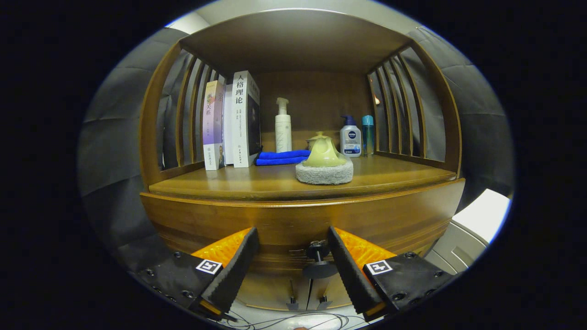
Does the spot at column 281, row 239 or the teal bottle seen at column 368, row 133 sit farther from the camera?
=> the teal bottle seen at column 368, row 133
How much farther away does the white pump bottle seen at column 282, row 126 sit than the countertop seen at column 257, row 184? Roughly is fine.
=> 0.19 m
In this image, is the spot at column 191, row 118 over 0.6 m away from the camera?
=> no
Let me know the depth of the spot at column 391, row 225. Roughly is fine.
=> 0.14 m
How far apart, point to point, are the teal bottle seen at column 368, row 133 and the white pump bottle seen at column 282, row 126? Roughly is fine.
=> 0.25 m
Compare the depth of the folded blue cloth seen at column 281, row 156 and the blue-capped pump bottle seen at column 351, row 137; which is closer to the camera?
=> the folded blue cloth
